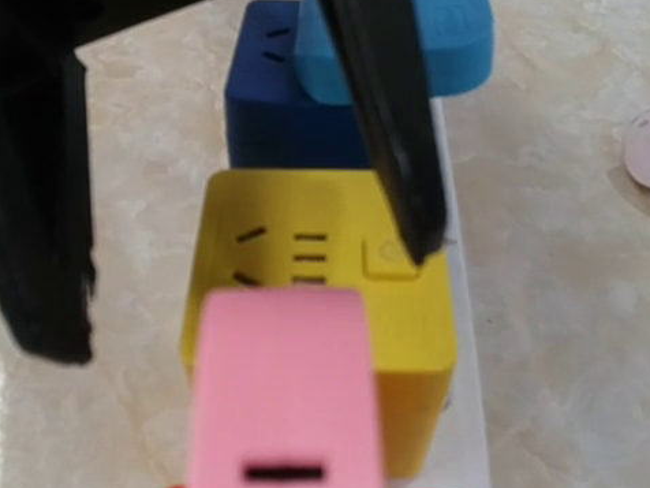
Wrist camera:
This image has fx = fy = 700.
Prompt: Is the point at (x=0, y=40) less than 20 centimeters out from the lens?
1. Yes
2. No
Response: 1. Yes

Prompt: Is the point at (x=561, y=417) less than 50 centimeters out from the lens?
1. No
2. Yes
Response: 2. Yes

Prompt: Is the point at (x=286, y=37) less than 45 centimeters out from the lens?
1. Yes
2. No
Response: 1. Yes

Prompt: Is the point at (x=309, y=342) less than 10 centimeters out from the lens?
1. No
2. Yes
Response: 2. Yes

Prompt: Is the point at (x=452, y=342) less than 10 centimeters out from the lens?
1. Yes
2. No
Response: 2. No

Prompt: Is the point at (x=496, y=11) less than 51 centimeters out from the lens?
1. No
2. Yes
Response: 2. Yes

